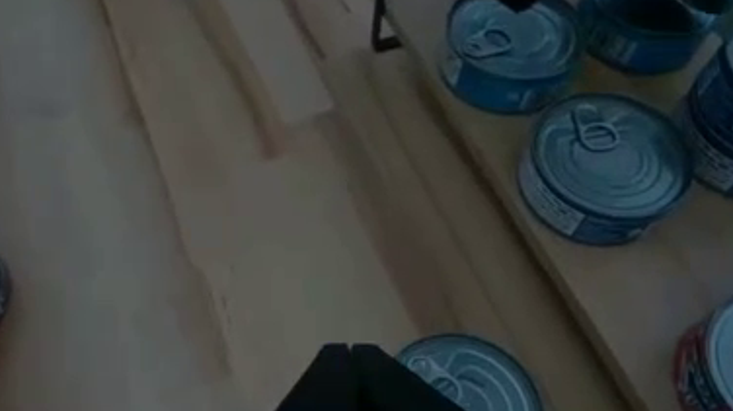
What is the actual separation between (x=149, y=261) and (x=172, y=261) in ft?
0.050

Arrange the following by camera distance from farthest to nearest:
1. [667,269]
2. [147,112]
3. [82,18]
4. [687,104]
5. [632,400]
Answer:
[82,18] → [147,112] → [687,104] → [667,269] → [632,400]

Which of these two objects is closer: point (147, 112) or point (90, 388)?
point (90, 388)

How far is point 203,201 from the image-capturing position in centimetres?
41.9

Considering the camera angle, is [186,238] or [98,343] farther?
[186,238]

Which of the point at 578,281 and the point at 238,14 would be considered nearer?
the point at 578,281

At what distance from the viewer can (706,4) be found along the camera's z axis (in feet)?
1.339

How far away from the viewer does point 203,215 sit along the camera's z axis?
41.3 cm

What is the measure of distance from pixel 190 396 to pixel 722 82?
1.120ft

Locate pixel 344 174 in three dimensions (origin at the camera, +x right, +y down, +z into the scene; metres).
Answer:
(-0.017, -0.021, 0.440)

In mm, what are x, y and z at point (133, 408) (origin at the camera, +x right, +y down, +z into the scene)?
(-132, 115, 338)

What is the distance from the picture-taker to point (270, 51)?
0.500 m

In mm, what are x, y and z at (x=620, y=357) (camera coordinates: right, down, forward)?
(131, 80, 341)

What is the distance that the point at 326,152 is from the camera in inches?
17.65

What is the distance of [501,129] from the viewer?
0.415 metres

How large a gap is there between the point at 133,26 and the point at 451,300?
33.6cm

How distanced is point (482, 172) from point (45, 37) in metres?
0.359

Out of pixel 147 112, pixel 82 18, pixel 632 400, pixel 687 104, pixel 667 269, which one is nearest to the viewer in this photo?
pixel 632 400

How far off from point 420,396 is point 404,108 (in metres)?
0.407

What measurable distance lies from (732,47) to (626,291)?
145 millimetres

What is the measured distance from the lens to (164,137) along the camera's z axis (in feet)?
1.465

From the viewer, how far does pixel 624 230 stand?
1.195 ft

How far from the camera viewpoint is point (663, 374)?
13.27 inches
